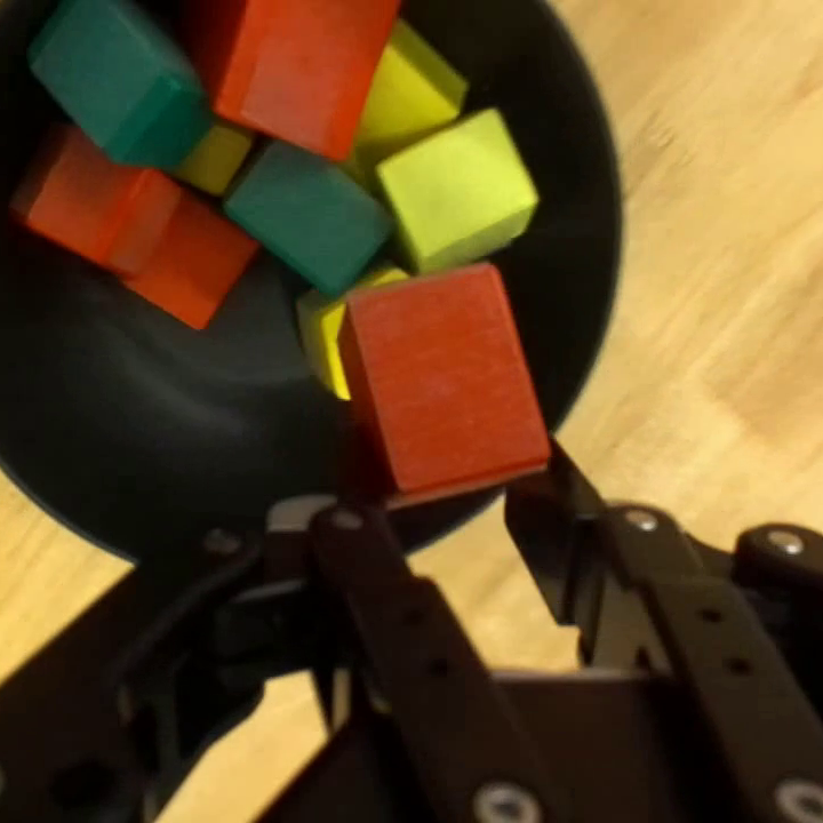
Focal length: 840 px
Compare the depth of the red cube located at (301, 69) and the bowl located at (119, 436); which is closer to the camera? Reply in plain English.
Depth-wise, of the red cube located at (301, 69) and the bowl located at (119, 436), the nearer is the red cube.

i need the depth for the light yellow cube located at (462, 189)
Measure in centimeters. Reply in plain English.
The depth of the light yellow cube located at (462, 189) is 21.8 cm.

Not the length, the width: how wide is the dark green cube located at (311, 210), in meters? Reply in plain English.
To fit around the dark green cube located at (311, 210), the fingers should spread 0.028 m.

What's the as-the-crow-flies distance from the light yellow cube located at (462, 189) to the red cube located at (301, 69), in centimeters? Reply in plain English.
The actual distance between the light yellow cube located at (462, 189) and the red cube located at (301, 69) is close to 5.2 cm.

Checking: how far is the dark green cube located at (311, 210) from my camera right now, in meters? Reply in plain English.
In camera coordinates, the dark green cube located at (311, 210) has a depth of 0.221 m.

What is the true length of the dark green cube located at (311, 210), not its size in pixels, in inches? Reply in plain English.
Measured end to end, the dark green cube located at (311, 210) is approximately 1.6 in.

